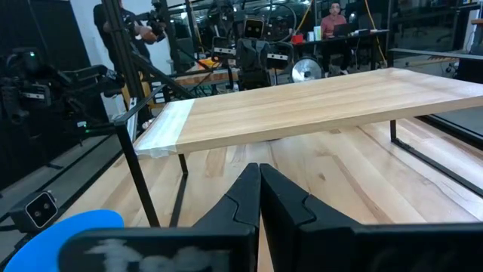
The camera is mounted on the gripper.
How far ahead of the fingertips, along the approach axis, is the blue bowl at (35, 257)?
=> 13cm
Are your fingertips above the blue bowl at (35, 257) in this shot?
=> yes
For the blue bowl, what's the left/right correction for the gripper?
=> 26cm left
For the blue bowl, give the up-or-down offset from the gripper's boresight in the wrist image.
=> 18cm down
